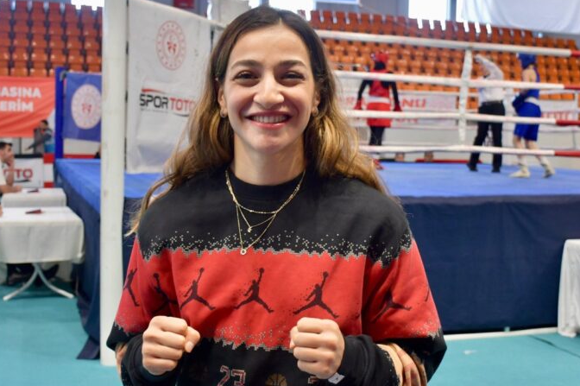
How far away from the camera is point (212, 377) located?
995mm

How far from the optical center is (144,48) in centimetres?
358

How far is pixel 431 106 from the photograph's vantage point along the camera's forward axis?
11043 millimetres

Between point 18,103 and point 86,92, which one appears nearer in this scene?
point 86,92

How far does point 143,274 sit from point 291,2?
12785mm

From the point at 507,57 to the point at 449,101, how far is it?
3916 mm

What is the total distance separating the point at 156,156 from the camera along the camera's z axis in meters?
3.73

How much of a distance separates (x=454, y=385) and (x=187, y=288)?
2684mm

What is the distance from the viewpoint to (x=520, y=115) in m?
5.88

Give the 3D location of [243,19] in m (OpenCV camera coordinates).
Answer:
(-0.07, -0.26, 1.06)

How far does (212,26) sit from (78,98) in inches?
168

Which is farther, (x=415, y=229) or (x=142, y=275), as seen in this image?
(x=415, y=229)

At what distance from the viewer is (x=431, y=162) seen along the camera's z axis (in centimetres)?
847

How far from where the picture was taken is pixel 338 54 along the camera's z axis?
1337cm

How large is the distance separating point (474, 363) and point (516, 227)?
38.3 inches

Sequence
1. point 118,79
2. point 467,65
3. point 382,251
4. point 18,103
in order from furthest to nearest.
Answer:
point 18,103 > point 467,65 > point 118,79 > point 382,251

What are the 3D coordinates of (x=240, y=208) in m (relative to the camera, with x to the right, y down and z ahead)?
(-0.07, 0.02, 1.04)

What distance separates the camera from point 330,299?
38.0 inches

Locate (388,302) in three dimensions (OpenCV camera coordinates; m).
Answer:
(0.14, 0.16, 1.00)

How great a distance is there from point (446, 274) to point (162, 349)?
338 centimetres

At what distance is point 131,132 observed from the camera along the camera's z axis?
3.60m

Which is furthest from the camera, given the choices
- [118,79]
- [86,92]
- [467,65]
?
[86,92]

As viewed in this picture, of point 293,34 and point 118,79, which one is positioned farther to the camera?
point 118,79
